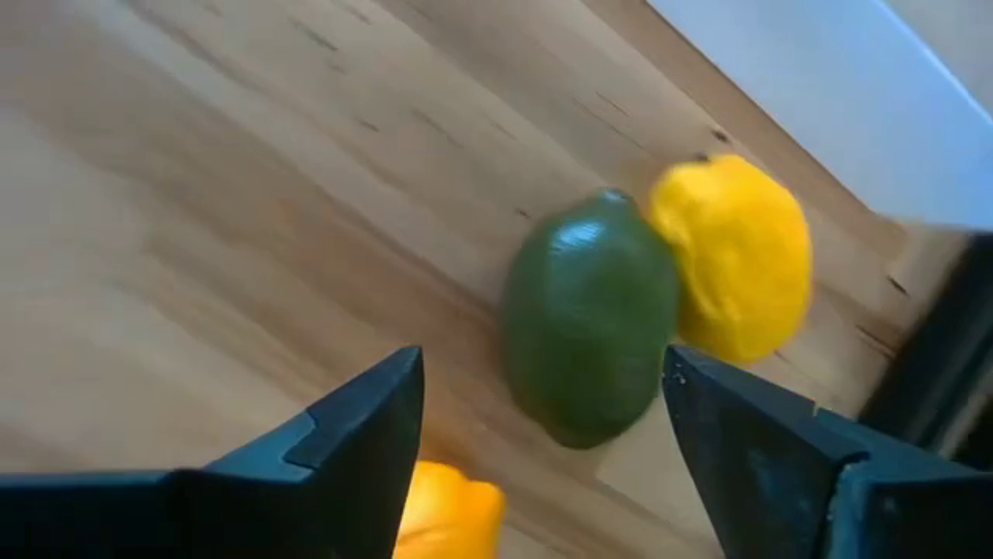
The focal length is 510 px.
To put the yellow lemon dead centre, is aiming the camera a bit more to the right the correct fix?
A) no
B) yes
B
If the green lime is towed to the left on screen, is it being pulled toward the yellow lemon?
A) no
B) yes
A
